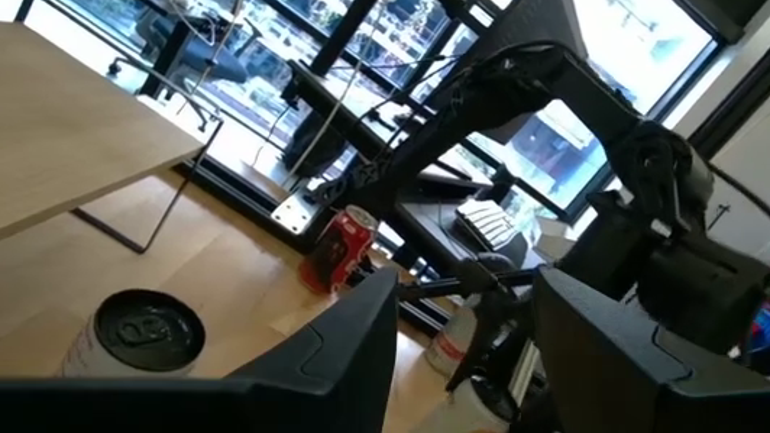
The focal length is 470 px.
**What's the distance between the gripper's fingertips and the white can near (463,429)? Tell me briefly.**
The distance separating the white can near (463,429) from the fingertips is 31.8 cm.

